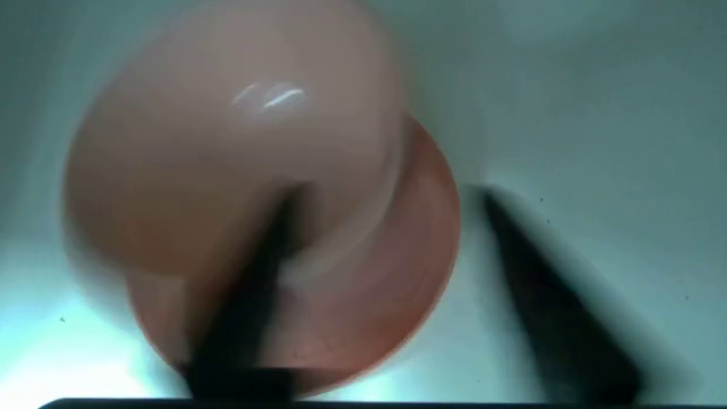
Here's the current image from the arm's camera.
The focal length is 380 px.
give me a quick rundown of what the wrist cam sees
A blurry pale pink bowl is over a reddish-orange dish on a light surface with a few dark specks. Two dark gripper fingers come in from the bottom, and there's a bright glare at the lower left.
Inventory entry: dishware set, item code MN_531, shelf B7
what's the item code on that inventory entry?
MN_531
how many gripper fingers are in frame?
There are two gripper fingers in frame.
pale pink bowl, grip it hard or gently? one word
Gently
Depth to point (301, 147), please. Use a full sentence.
Looking through the camera, point (301, 147) is about 20 cm away.
